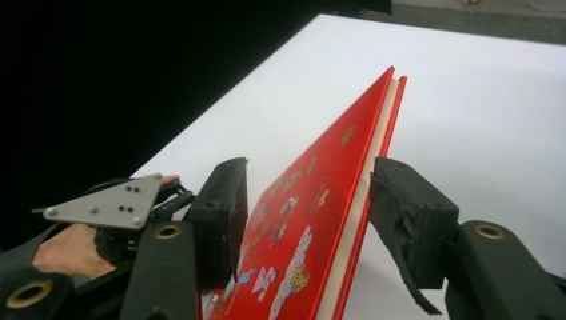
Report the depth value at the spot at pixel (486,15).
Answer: 136.8 cm
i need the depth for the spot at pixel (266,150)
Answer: 41.1 cm
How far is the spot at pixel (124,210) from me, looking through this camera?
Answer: 24.9 cm
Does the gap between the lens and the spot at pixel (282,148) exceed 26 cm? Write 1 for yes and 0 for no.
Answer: 1
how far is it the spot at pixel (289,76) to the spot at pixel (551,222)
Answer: 38.6 cm
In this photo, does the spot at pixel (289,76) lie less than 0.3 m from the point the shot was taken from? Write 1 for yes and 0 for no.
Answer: 0
